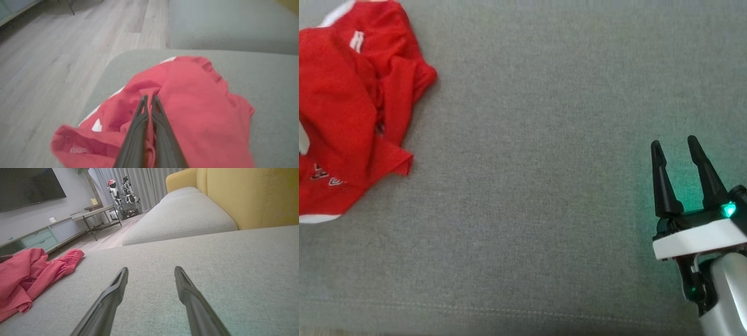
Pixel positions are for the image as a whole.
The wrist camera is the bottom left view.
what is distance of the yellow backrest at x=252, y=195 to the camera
1.2 ft
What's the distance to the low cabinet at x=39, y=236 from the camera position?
5.7 ft
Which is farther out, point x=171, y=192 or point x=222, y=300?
point x=171, y=192
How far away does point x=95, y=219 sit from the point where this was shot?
10.3 ft
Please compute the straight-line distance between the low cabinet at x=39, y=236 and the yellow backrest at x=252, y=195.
8.1 ft
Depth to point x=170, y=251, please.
0.9 ft
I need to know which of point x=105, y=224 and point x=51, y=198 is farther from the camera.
point x=105, y=224
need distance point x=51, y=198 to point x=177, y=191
7.8 ft
